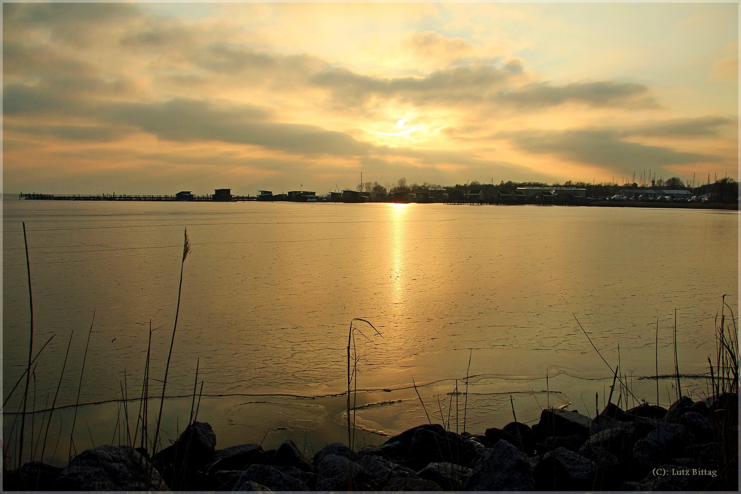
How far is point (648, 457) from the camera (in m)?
3.346
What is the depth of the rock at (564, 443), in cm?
386.3
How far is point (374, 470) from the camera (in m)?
3.221
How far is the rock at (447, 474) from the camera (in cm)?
320.7
